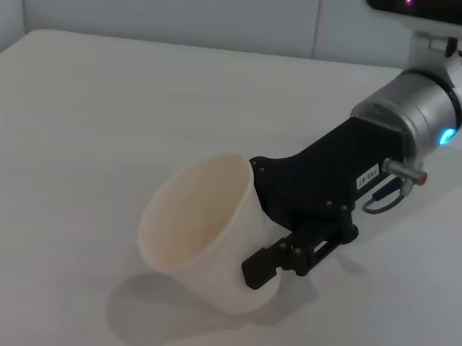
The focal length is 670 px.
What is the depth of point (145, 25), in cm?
89.8
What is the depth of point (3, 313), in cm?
41.9
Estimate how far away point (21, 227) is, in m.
0.502
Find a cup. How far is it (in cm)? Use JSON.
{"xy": [204, 222], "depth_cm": 42.7}
